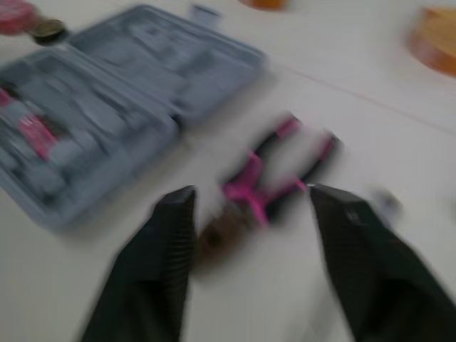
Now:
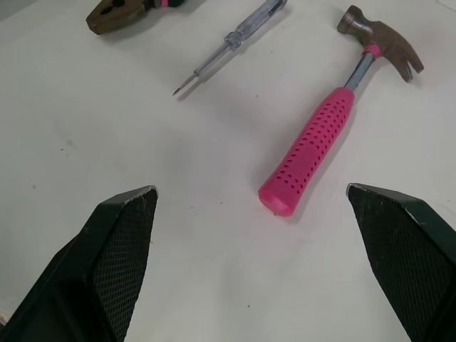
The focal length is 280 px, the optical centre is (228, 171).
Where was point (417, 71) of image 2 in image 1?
out of view
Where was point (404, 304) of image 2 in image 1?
on the gripper
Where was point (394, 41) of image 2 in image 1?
out of view
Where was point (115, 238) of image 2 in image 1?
on the gripper
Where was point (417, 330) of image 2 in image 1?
on the gripper
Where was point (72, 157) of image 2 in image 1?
out of view
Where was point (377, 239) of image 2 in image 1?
on the gripper
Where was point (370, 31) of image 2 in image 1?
out of view
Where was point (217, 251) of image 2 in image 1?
out of view
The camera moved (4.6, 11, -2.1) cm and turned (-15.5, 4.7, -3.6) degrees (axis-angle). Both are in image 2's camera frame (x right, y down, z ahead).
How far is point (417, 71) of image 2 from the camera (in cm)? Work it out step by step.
In image 1: out of view, so can't triangulate
Estimated depth ≈ 22.0 cm
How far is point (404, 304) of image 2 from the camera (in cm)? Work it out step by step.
In image 1: it moves with the camera, so can't triangulate
Estimated depth ≈ 7.0 cm
